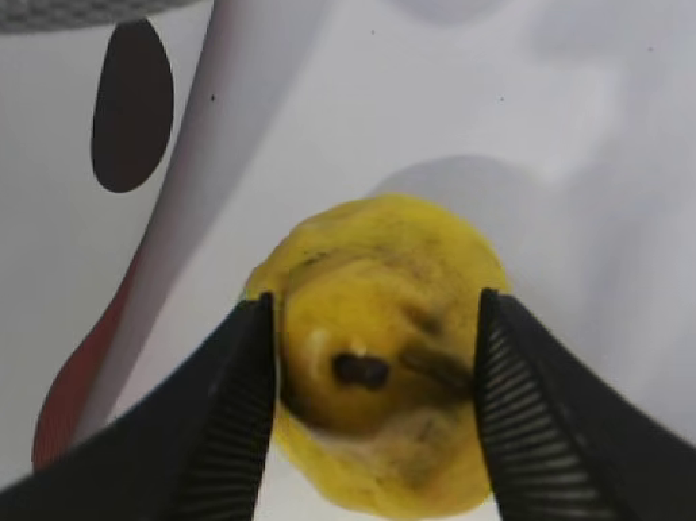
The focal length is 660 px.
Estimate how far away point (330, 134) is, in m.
0.229
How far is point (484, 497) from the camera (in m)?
0.135
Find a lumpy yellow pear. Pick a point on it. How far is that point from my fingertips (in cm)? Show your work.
Where the fingertips would meet: pixel (372, 337), depth ≈ 12.1 cm
Lumpy yellow pear: pixel (376, 244), depth ≈ 13.3 cm
Forward = object depth − fingertip depth = 13.3 − 12.1 = 1.2 cm
Right of the fingertips ≈ 0.1 cm
Down from the fingertips ≈ -1.6 cm
Straight-line distance = √(forward² + right² + down²) = √(1.2² + 0.1² + (-1.6)²) = 2.0 cm
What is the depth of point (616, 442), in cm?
7.4
